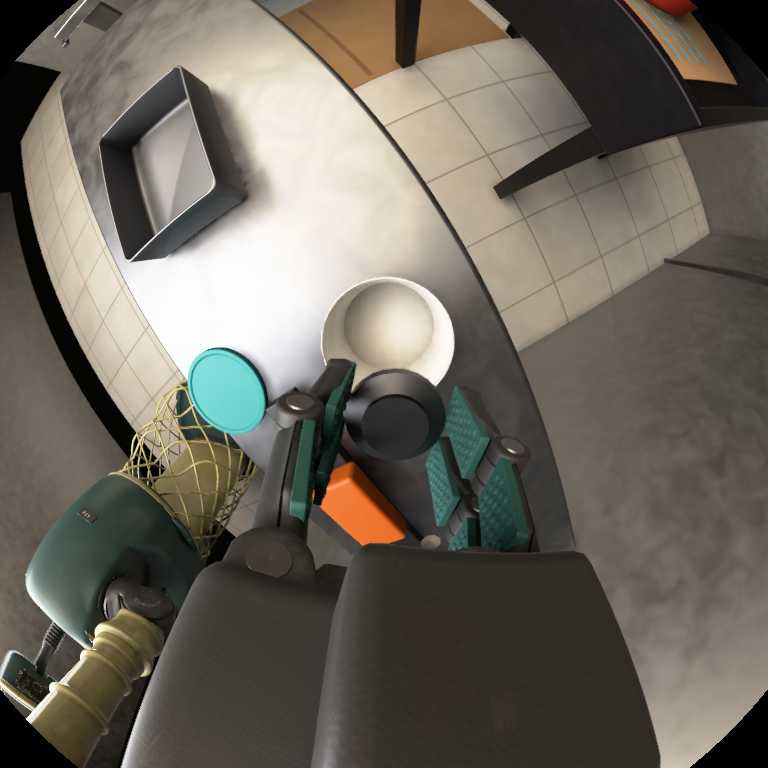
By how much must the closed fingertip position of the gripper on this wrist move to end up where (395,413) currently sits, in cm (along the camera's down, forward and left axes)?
(-1.1, 0.0, 0.0)

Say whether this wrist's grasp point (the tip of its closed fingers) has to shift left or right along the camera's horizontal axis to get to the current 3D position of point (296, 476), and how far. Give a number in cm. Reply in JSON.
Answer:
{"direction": "left", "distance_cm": 2.5}

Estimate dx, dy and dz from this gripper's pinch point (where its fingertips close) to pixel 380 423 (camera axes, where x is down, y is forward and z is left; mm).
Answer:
(-6, 3, 6)

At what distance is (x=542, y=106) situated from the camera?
735mm

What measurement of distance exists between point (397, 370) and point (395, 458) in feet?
0.157

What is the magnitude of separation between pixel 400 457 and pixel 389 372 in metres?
0.047

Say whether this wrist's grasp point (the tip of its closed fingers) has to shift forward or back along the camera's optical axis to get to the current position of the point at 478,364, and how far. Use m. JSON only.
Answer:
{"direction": "forward", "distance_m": 0.156}

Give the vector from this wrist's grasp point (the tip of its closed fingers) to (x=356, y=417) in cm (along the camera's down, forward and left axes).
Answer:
(-0.8, 0.8, 1.8)

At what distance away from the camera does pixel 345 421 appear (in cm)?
14.5

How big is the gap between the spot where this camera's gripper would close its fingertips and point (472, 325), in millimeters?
181

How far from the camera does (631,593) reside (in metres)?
0.282

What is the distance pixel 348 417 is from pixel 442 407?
0.150 ft

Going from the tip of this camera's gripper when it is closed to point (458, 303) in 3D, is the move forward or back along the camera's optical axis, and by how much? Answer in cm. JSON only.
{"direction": "forward", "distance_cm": 13.2}

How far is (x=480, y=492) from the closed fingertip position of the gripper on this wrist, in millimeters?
49

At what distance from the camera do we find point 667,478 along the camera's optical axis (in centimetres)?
38.9

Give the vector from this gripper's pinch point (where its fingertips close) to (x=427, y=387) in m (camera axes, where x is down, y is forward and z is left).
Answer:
(-0.023, 0.002, -0.015)

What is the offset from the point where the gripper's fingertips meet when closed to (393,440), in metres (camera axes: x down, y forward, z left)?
(0.003, 0.006, 0.000)

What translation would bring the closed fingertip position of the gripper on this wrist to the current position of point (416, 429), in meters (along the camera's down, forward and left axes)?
(-0.003, 0.003, -0.011)

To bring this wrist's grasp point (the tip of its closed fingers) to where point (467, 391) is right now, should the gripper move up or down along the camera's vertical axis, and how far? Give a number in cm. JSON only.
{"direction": "up", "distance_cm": 2.1}

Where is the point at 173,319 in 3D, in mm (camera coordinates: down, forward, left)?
(-75, 278, 245)
